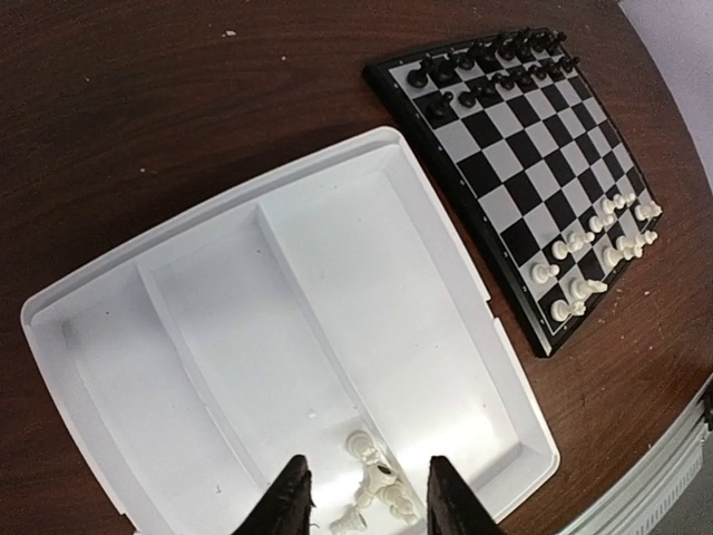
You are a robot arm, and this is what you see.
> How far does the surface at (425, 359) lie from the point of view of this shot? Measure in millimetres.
259 millimeters.
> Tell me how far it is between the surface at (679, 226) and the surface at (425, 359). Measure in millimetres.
449 millimeters.
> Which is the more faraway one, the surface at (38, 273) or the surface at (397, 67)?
The surface at (397, 67).
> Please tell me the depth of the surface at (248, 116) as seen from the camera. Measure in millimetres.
253 millimeters.
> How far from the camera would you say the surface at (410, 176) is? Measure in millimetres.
244 millimeters.
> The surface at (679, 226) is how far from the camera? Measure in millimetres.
404 millimeters.
